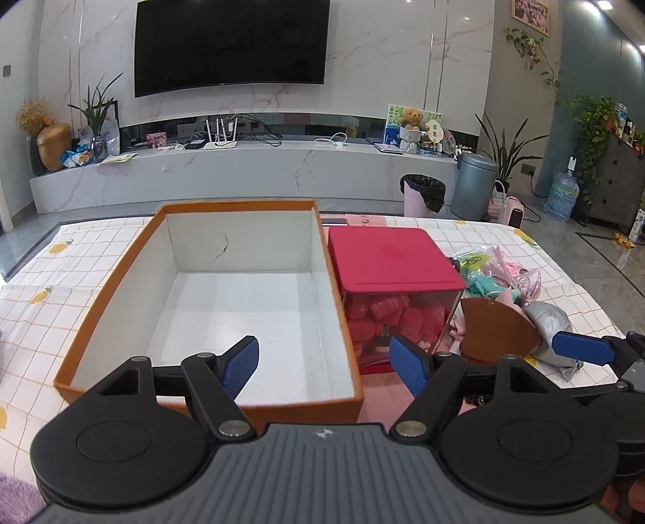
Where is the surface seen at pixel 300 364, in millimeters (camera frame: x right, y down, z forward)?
(-25, 100, 305)

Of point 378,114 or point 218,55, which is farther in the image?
point 378,114

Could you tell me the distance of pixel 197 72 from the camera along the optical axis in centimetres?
136.0

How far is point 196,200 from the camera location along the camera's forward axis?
5.451ft

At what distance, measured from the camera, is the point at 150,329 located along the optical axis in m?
0.307

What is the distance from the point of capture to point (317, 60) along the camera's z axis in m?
1.413

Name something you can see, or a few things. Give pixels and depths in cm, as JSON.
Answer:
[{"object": "orange box", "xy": [120, 277], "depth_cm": 24.4}, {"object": "red lid", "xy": [386, 258], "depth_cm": 28.2}]

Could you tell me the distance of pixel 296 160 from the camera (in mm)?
1610

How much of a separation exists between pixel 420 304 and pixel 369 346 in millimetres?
66

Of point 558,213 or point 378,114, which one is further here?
point 558,213

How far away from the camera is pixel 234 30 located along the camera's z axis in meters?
1.241

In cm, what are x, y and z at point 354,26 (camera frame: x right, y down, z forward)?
(18.1, -145.3, 136.6)

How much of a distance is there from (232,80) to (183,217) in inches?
59.14

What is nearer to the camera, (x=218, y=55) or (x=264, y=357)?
(x=264, y=357)

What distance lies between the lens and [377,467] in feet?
0.161

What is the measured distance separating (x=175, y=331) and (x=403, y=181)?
4.650 feet

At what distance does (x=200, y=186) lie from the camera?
5.312 feet

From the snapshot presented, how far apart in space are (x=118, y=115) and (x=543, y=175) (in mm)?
3362
